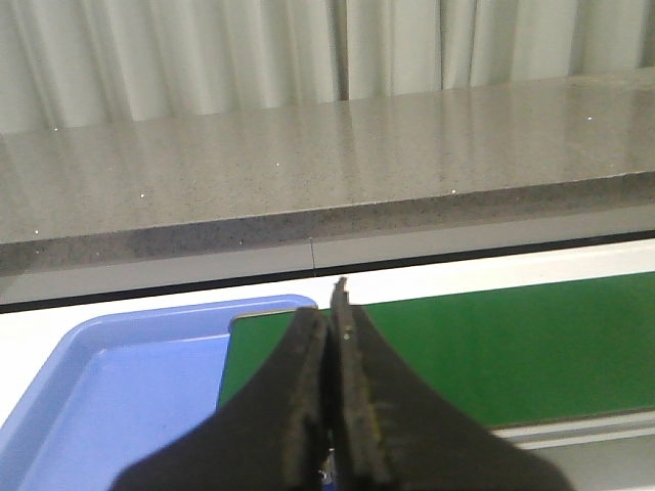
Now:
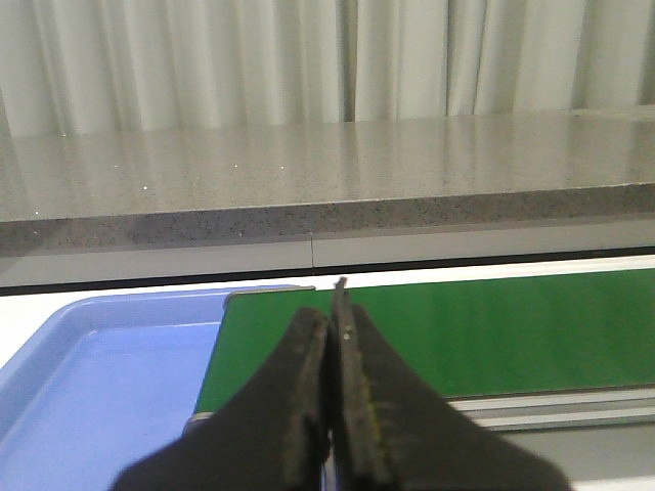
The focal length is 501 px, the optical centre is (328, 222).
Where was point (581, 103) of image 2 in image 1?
[580, 68]
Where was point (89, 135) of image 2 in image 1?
[81, 129]
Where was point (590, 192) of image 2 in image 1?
[587, 183]
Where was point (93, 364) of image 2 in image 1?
[106, 387]
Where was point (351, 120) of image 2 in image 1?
[345, 98]
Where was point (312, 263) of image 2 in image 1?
[313, 264]
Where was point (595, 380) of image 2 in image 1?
[593, 404]
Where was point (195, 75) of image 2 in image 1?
[184, 61]
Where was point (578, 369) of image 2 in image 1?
[577, 393]
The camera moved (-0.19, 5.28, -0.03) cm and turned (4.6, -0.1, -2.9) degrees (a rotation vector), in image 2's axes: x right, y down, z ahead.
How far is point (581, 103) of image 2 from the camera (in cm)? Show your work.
In image 1: (580, 68)
Lens distortion: small
With the camera's turn undone = (580, 68) rotated by (-4.6, 0.1, 2.9) degrees = (582, 124)
Shift in y = 124 − 103 = 21 px
Pixels from centre = 124 − 222 = -98 px
Depth = (focal length × move down − pixels from centre × move ahead) / shift = (501 × 5.28 − (-98) × (-0.03)) / 21 = (2645.28 − 2.94) / 21 = 2642.34 / 21 = 125.8 cm
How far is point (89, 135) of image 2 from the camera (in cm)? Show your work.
In image 1: (81, 129)
Lens distortion: small
With the camera's turn undone = (81, 129) rotated by (-4.6, 0.1, 2.9) degrees = (89, 158)
Shift in y = 158 − 135 = 23 px
Pixels from centre = 158 − 222 = -64 px
Depth = (focal length × move down − pixels from centre × move ahead) / shift = (501 × 5.28 − (-64) × (-0.03)) / 23 = (2645.28 − 1.92) / 23 = 2643.36 / 23 = 114.9 cm
